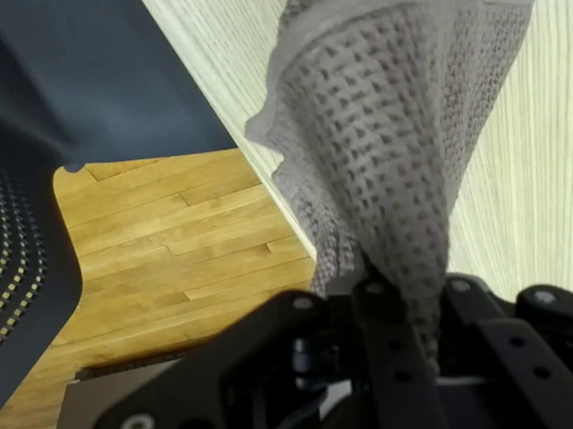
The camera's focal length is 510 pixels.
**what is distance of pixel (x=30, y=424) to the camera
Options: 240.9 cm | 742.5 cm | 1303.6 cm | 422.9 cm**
240.9 cm

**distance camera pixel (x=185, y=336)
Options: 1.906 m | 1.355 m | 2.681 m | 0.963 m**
1.906 m

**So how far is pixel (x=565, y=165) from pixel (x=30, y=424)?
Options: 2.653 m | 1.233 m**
2.653 m

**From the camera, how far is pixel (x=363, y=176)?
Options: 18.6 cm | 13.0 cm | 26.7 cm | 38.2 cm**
13.0 cm

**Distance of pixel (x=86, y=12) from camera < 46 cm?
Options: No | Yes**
No

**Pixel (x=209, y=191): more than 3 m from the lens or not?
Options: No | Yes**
No

